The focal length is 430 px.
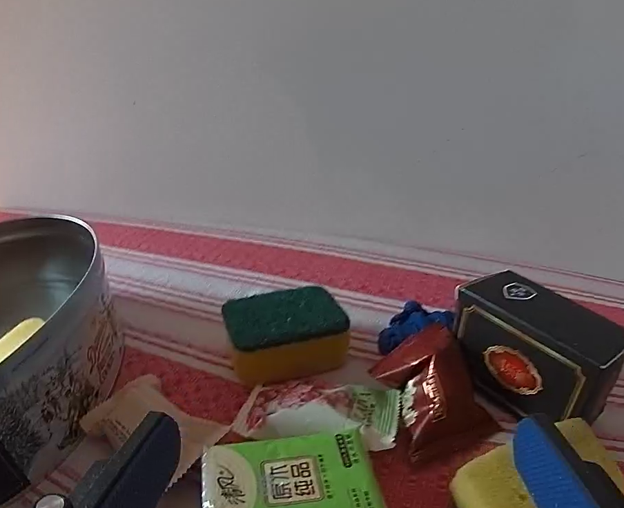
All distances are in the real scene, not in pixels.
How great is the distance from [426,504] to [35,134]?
2.034 ft

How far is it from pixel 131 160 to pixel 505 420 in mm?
450

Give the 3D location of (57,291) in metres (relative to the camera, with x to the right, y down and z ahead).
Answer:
(-0.211, 0.026, 0.306)

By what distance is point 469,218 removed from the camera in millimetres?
356

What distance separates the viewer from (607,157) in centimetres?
28.7

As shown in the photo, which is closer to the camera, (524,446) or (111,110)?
(524,446)

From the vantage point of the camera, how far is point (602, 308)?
0.283m

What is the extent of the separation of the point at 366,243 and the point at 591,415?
25.9 centimetres

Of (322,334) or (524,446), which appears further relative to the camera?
(322,334)

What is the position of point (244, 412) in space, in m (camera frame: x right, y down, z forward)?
(-0.033, 0.075, 0.192)

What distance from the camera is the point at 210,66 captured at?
373 millimetres

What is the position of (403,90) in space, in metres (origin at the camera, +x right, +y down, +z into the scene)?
(0.073, -0.136, 0.328)

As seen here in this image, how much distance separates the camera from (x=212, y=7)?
0.346 meters

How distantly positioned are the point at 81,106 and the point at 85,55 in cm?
6.5

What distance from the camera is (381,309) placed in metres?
0.292

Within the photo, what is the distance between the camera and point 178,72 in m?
0.386

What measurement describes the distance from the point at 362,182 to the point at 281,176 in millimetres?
78

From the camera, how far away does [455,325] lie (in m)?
0.215

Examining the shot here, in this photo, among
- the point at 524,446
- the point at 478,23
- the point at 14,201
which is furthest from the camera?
the point at 14,201

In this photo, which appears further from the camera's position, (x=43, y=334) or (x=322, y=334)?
(x=322, y=334)

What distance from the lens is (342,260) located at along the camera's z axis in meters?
0.360

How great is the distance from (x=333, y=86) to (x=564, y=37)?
0.654 ft

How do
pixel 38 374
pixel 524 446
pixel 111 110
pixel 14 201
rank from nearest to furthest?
pixel 524 446 → pixel 38 374 → pixel 111 110 → pixel 14 201
